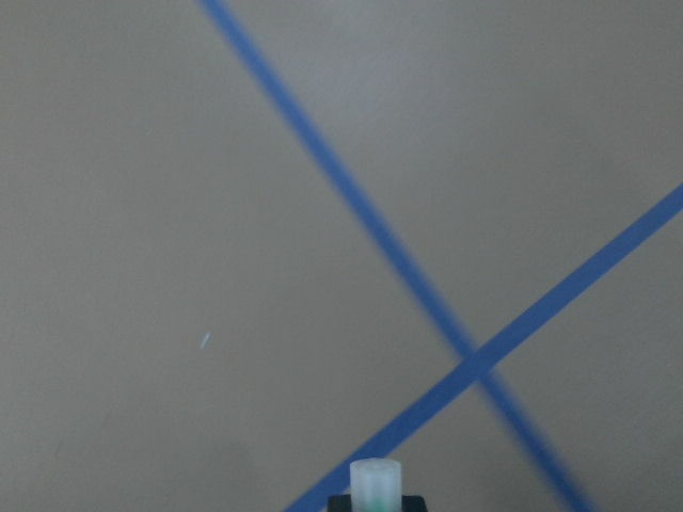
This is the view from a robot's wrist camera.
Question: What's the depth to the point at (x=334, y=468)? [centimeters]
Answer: 21.0

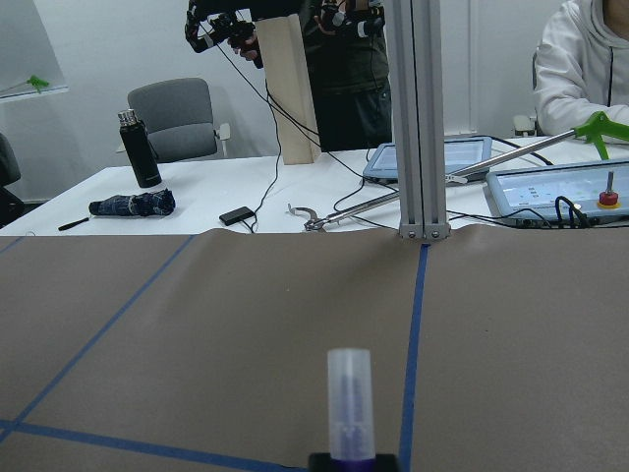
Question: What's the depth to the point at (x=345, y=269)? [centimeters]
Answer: 62.4

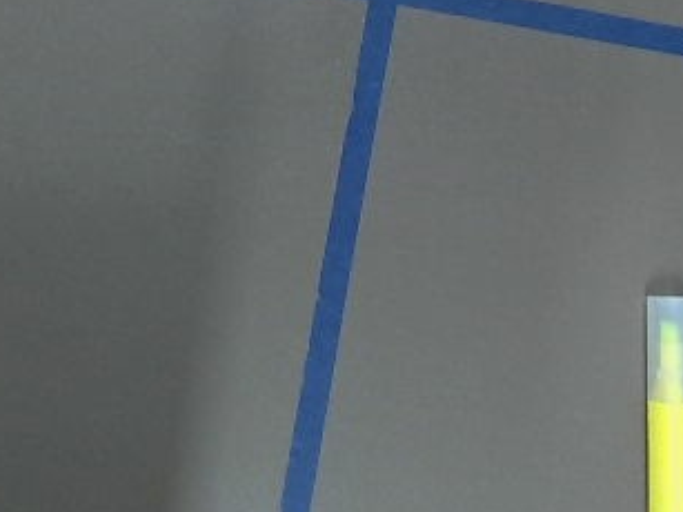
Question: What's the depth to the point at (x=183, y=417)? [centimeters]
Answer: 35.7

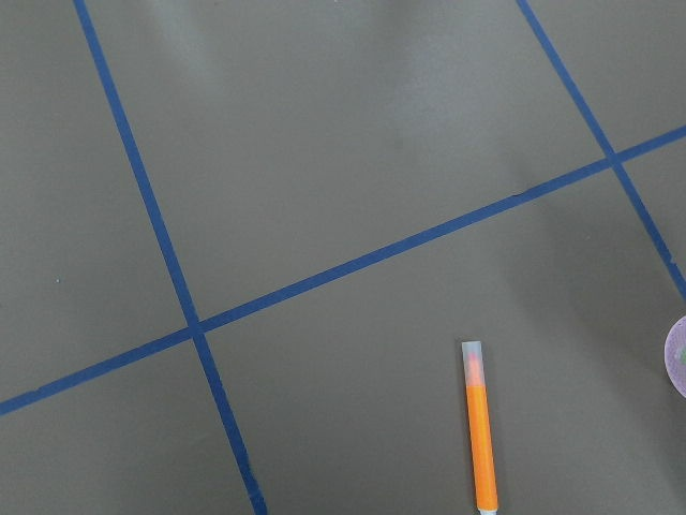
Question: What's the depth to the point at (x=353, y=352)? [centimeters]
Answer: 41.4

